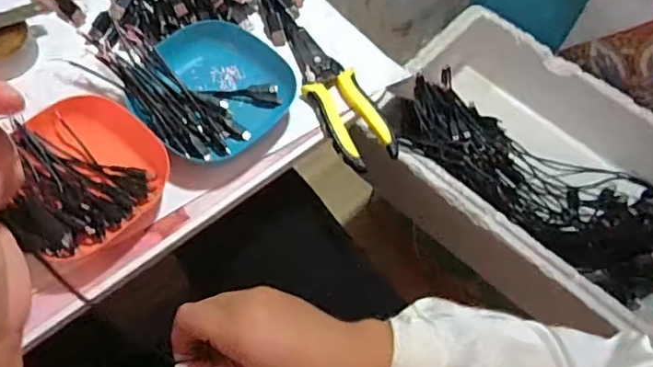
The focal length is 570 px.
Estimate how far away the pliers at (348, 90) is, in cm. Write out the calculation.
Opposite edges: (287, 15), (394, 157)
True span parallel to the image plane ≈ 17.1 cm
Apparent span = √((394 − 287)² + (157 − 15)²) = 178 px
Depth = focal length × true span / apparent span = 570 × 17.1 / 178 = 54.8 cm
